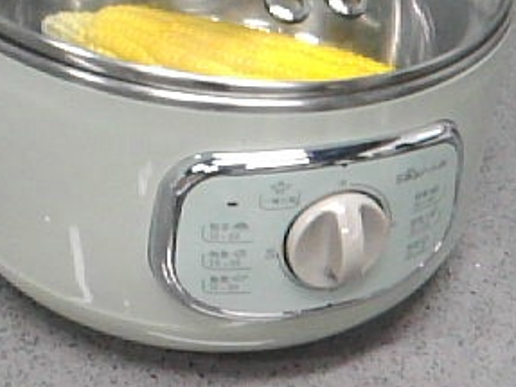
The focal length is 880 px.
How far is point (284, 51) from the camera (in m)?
0.37
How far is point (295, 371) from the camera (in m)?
0.38
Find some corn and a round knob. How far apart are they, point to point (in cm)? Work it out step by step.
Corn: pixel (133, 33), depth ≈ 38.4 cm
Round knob: pixel (337, 238), depth ≈ 30.8 cm
Gap across the image ≈ 12.8 cm
Depth gap = 38.4 - 30.8 = 7.6 cm
Total distance = √(gap across the image² + depth gap²) = √(12.8² + 7.6²) = 14.9 cm
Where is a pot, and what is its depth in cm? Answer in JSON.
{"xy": [193, 207], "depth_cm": 29.4}
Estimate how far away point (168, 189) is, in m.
0.29
